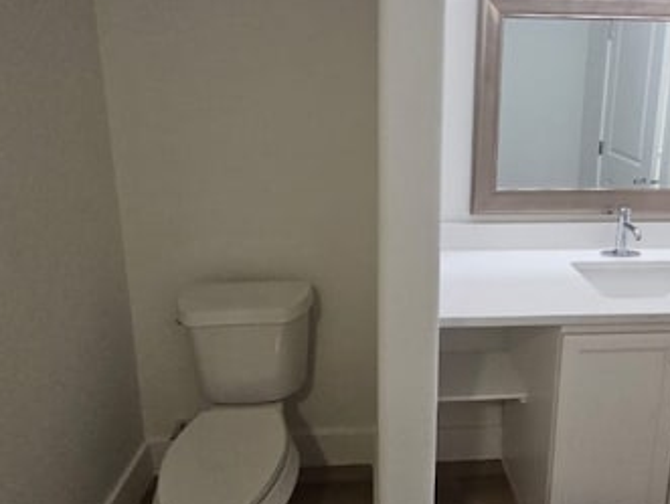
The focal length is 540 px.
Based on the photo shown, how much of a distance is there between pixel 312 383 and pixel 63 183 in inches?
41.7

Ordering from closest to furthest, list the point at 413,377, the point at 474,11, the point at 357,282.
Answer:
the point at 413,377
the point at 474,11
the point at 357,282

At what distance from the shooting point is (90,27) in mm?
1685

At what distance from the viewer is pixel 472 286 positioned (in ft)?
5.19

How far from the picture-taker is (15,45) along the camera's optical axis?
4.55ft

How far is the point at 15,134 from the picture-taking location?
1411 mm

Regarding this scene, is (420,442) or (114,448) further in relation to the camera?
(114,448)

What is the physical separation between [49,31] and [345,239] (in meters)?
1.02

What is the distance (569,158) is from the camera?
1766 millimetres

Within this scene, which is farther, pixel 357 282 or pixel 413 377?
pixel 357 282

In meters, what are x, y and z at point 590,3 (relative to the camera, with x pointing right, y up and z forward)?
(0.83, 0.81, 1.58)

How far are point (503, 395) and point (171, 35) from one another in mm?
1542

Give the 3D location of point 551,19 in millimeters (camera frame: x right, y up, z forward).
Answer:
(713, 767, 1622)

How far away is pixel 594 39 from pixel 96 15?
61.8 inches

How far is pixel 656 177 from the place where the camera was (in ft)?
5.79

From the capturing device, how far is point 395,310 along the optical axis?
3.22 ft

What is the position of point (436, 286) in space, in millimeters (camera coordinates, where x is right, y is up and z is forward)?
(185, -56, 955)

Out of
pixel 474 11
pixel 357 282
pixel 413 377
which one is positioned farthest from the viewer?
pixel 357 282

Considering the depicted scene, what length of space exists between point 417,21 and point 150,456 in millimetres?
1947

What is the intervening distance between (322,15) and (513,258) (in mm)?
1008

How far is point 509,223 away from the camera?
6.05ft

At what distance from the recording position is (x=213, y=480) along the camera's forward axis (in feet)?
5.14
